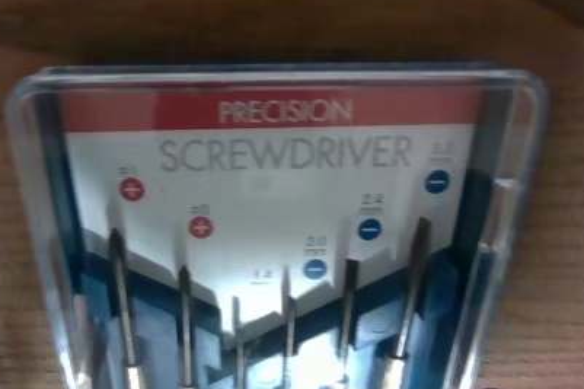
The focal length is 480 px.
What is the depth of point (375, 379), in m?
0.096
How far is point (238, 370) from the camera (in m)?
0.096
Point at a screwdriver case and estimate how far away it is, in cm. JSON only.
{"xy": [273, 206], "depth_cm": 8.2}
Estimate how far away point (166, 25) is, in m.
0.072
